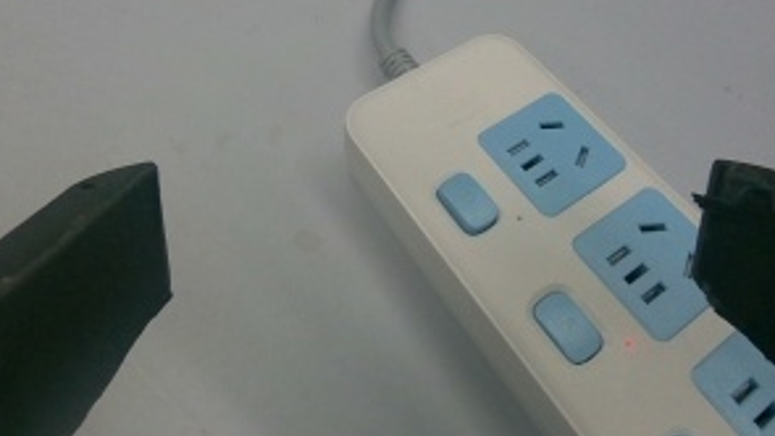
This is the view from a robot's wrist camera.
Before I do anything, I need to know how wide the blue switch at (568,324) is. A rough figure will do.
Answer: Roughly 1 centimeter.
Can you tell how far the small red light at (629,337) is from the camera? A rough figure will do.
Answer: Roughly 15 centimeters.
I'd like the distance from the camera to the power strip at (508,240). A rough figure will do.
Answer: Roughly 16 centimeters.
